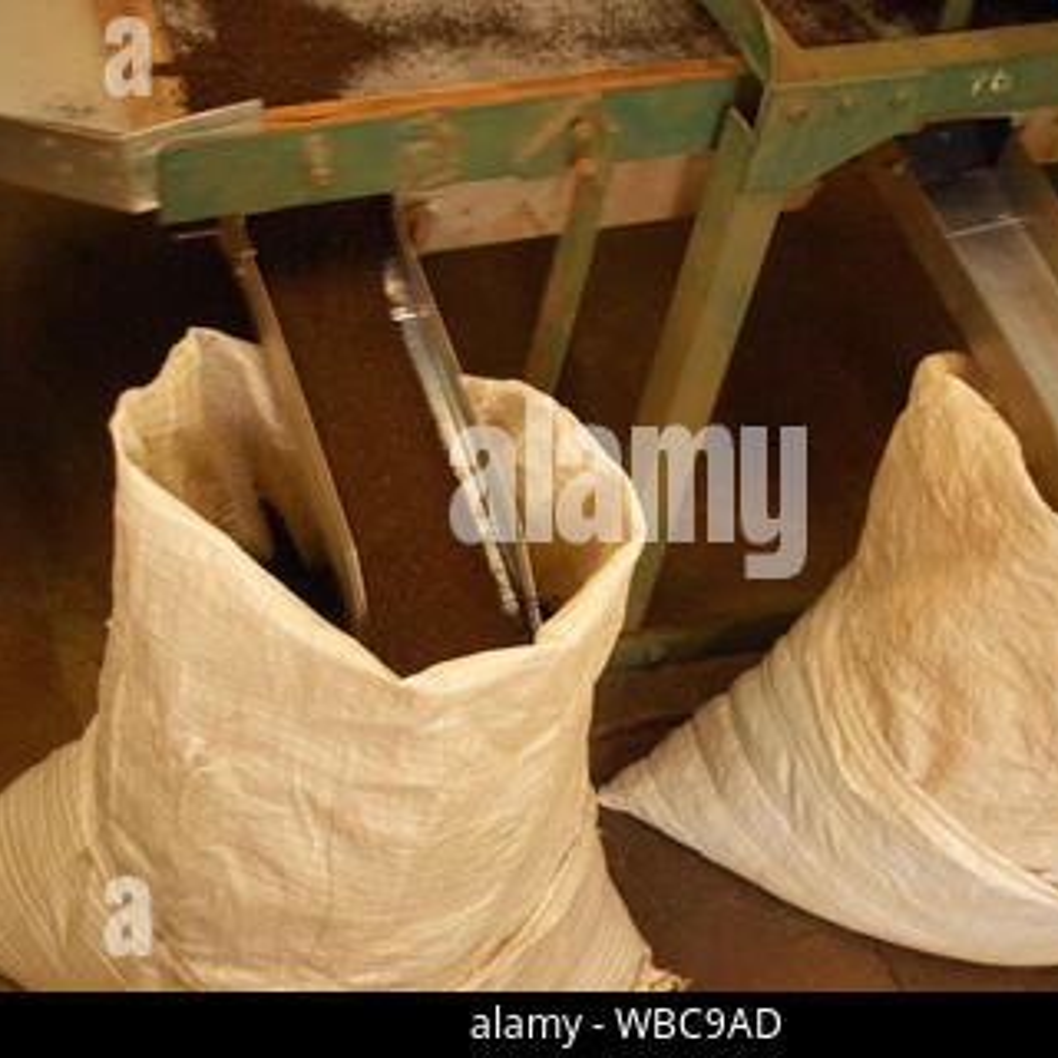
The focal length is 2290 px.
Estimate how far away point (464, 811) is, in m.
2.02
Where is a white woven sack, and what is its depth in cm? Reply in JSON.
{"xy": [1019, 695], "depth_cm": 230.0}
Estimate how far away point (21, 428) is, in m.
2.94
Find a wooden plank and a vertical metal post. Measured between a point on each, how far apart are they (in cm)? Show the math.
Wooden plank: pixel (500, 94), depth ≈ 216.7 cm
Vertical metal post: pixel (705, 328), depth ≈ 240.9 cm
Offset in the image plane ≈ 28.6 cm
Depth offset = 240.9 − 216.7 = 24.2 cm
Distance = √(offset in the image plane² + depth offset²) = √(28.6² + 24.2²) = 37.5 cm
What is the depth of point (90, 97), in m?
2.15
